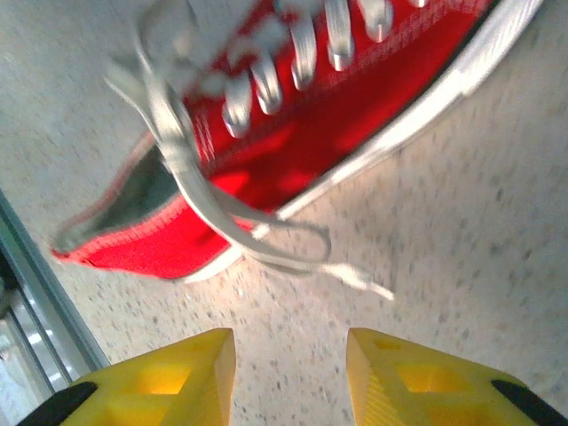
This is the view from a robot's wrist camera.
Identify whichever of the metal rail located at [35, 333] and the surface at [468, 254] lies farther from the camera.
metal rail located at [35, 333]

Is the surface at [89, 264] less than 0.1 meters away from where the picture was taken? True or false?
False.

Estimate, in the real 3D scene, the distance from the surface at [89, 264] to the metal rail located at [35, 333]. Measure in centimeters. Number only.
22.1

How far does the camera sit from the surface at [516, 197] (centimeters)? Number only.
12.9

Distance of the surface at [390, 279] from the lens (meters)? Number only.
0.153

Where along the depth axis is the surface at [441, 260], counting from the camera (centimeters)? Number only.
14.3

